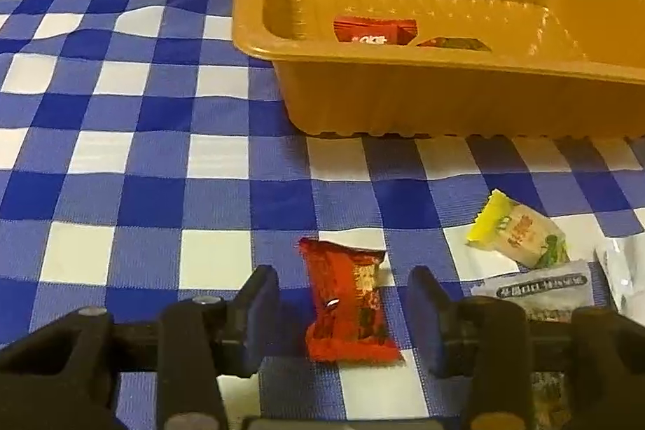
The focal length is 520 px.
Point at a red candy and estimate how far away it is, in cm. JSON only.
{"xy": [349, 300], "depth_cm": 17.4}
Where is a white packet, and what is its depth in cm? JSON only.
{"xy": [640, 267], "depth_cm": 19.0}
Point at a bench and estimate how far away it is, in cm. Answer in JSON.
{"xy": [8, 125], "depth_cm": 22.1}
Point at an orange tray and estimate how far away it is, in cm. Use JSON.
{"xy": [471, 99], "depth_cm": 23.8}
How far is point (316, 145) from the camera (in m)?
0.251
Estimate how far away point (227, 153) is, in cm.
23.7
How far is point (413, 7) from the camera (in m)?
0.371
